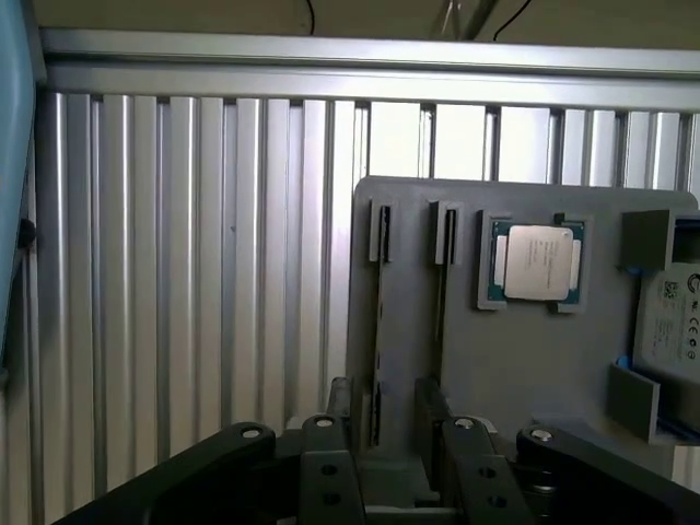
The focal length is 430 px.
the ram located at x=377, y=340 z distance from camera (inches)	10
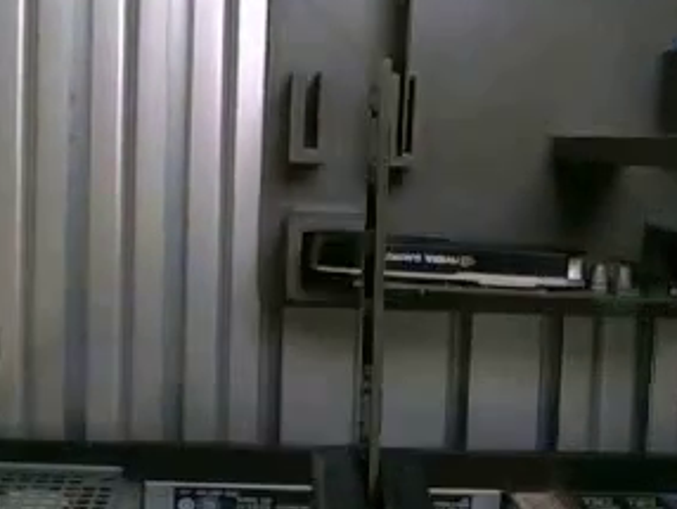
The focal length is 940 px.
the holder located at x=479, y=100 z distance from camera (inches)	15
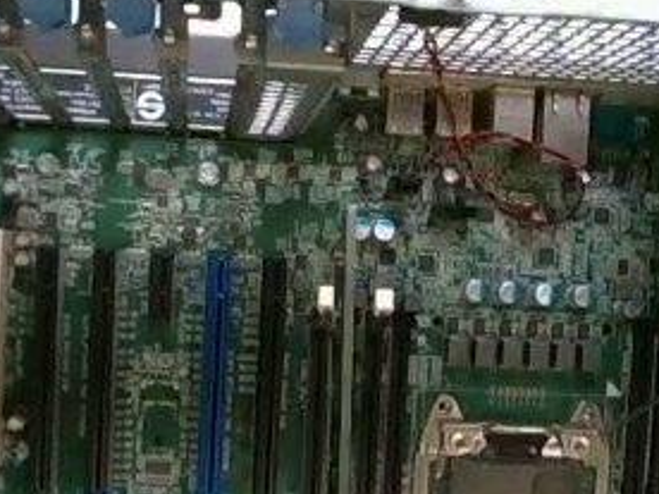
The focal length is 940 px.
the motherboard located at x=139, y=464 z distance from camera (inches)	13
